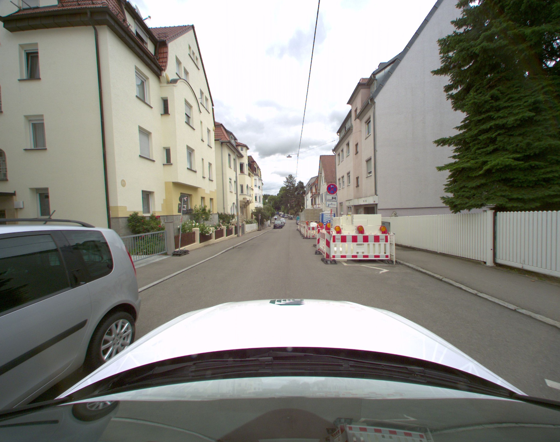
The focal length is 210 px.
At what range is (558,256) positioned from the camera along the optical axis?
4749 mm

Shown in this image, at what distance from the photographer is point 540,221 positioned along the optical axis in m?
5.06

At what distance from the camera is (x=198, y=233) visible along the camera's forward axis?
498 inches

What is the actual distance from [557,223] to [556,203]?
1.81 metres

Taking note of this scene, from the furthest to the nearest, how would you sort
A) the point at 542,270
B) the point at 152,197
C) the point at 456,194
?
the point at 152,197
the point at 456,194
the point at 542,270

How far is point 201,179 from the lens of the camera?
1720 centimetres

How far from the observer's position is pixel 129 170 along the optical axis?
10693 millimetres

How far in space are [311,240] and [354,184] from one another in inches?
262

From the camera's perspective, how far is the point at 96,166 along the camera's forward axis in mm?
9907

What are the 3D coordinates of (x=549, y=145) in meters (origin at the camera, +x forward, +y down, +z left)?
(5.43, -1.90, -6.89)

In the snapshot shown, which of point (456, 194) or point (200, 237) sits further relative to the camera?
point (200, 237)

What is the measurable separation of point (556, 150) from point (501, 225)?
2.30m

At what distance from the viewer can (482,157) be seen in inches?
260

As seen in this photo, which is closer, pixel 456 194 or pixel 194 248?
pixel 456 194

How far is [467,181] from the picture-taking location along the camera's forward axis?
7.06 m

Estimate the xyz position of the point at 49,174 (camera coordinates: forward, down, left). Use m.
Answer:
(9.96, -2.11, 11.14)

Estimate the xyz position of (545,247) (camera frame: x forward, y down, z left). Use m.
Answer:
(4.98, 0.66, -6.22)

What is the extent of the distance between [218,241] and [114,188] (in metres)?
7.60

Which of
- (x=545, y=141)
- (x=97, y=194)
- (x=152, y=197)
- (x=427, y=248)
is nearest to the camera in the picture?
(x=545, y=141)

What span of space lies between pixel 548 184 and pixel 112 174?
1585cm

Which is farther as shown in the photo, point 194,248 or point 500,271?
point 194,248

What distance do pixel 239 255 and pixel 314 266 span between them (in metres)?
4.33

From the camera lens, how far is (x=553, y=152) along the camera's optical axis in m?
5.66
